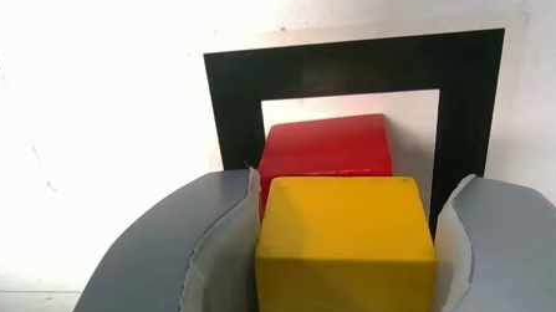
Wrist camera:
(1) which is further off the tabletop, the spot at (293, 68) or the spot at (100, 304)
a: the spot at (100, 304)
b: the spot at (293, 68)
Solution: a: the spot at (100, 304)
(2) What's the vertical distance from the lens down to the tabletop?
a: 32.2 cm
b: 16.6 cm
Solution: b: 16.6 cm
